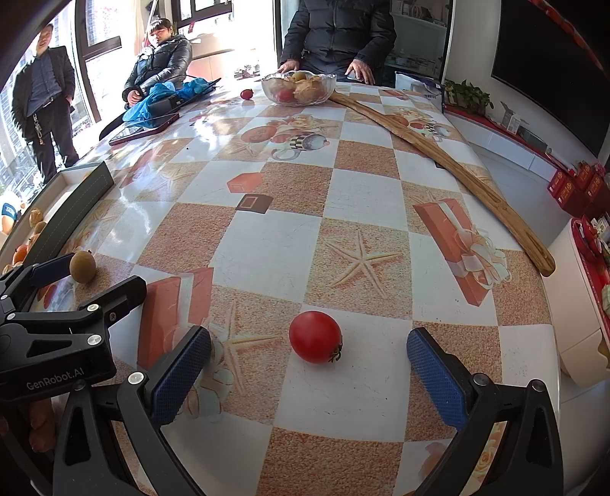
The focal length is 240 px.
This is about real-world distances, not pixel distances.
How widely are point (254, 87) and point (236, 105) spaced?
15.5 centimetres

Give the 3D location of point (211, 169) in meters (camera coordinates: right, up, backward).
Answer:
(-0.094, 0.090, -0.204)

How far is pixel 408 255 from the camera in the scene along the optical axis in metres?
0.143

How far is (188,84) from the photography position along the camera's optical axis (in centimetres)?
36.8

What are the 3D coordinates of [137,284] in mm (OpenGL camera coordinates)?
(-103, -14, -115)

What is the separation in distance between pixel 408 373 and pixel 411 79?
1665 mm

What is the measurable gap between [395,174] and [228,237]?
6.09 inches

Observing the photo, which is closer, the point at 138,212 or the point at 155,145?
the point at 138,212

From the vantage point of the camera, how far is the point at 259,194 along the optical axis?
0.582 ft

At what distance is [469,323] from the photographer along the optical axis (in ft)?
0.369

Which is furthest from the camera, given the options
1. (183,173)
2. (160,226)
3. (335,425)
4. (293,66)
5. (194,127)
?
(293,66)

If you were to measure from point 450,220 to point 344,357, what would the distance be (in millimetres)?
137

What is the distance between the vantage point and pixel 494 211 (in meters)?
0.156

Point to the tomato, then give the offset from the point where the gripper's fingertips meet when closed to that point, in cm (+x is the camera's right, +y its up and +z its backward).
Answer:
[315, 336], offset (0.2, 0.4, 3.2)

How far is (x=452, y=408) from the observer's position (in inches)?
2.23

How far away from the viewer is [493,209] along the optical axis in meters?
0.157

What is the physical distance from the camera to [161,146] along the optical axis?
9.98 inches

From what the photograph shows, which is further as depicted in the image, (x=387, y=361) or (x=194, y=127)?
(x=194, y=127)
